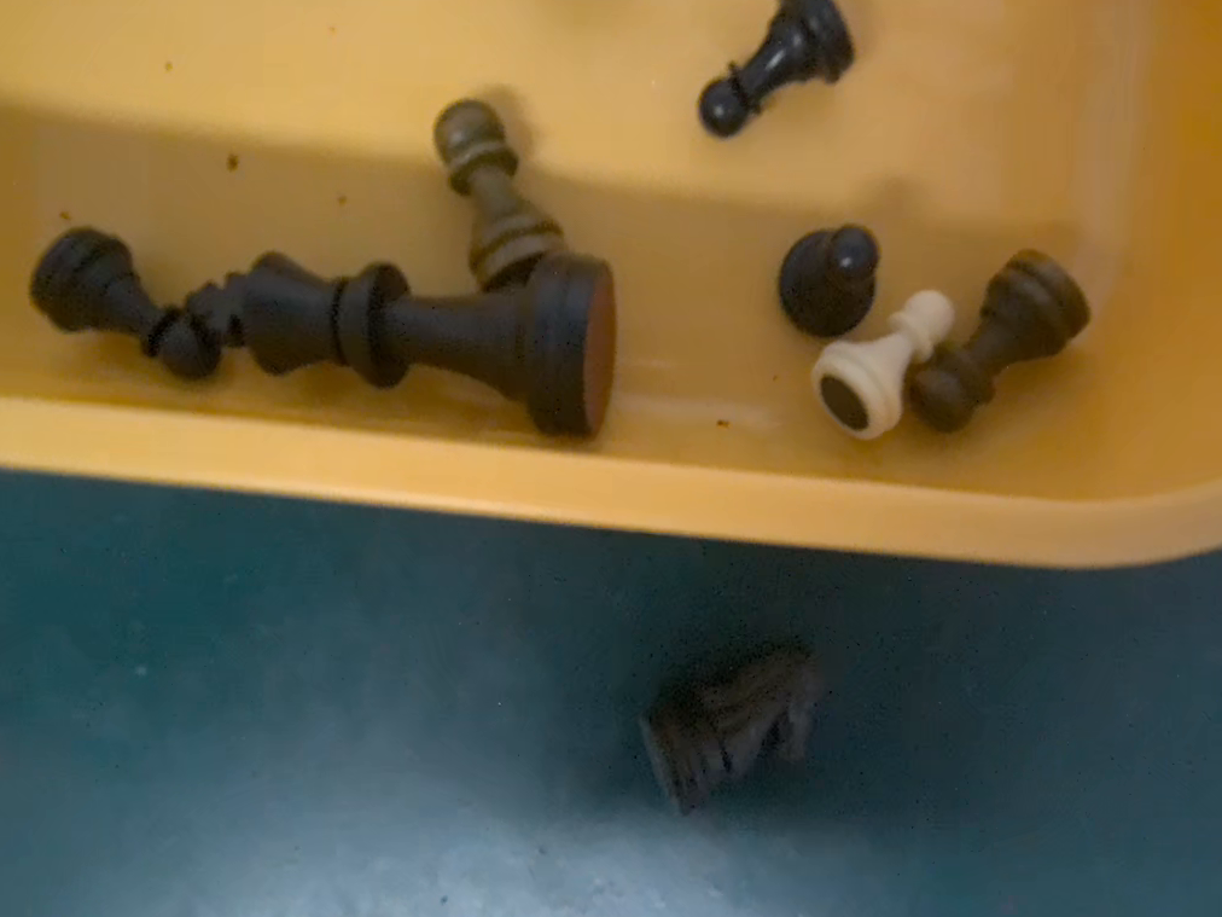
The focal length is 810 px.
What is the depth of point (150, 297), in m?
0.129
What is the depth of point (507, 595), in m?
0.144
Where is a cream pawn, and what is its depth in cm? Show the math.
Pixel: (878, 366)
Opposite edges: (839, 423), (911, 296)
Apparent size = √((911 - 839)² + (423 - 296)²) = 146 px
Physical size ≈ 2.3 cm
Distance = focal length × physical size / apparent size = 810 × 2.3 / 146 = 12.8 cm
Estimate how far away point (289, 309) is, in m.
0.122
